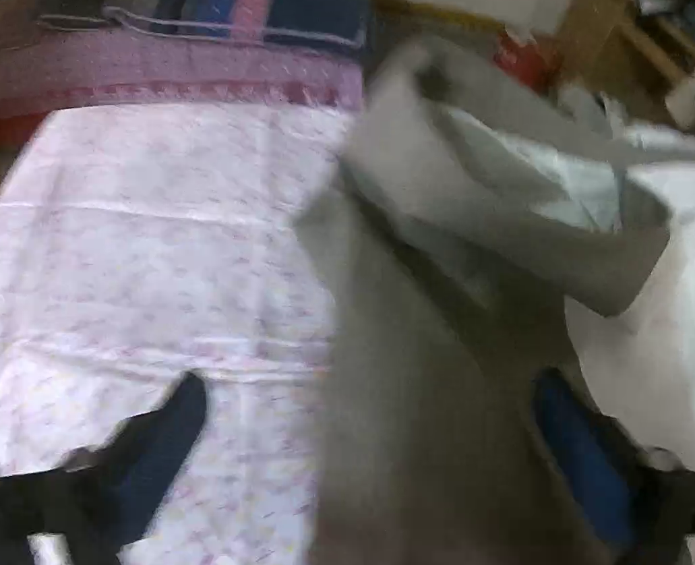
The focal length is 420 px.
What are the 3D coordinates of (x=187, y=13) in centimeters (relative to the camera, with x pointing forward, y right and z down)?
(80.3, -39.9, -64.3)

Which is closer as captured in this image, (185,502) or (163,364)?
(185,502)

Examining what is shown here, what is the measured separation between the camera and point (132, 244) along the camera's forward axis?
7.82 inches

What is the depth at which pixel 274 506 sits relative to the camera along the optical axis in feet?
0.484

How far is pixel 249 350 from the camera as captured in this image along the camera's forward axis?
180 millimetres

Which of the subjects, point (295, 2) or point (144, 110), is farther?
point (295, 2)

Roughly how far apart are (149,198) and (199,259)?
5.5cm

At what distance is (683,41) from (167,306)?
1600 mm

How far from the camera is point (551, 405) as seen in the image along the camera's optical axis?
91 millimetres

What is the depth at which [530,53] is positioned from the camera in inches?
60.59

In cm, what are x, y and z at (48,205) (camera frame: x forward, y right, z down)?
(20.4, -18.4, -4.4)

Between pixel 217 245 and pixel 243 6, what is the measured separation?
35.79 inches

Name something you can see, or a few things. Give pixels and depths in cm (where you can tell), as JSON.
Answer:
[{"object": "large grey-white garment", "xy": [436, 368]}, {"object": "pink floral cloth", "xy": [133, 267], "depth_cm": 19.2}]

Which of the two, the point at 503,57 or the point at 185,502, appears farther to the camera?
the point at 503,57

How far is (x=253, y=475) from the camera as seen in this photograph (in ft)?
0.501

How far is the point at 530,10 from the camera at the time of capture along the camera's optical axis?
194.8cm

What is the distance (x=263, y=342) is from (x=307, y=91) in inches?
38.63

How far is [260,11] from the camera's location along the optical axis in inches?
32.59
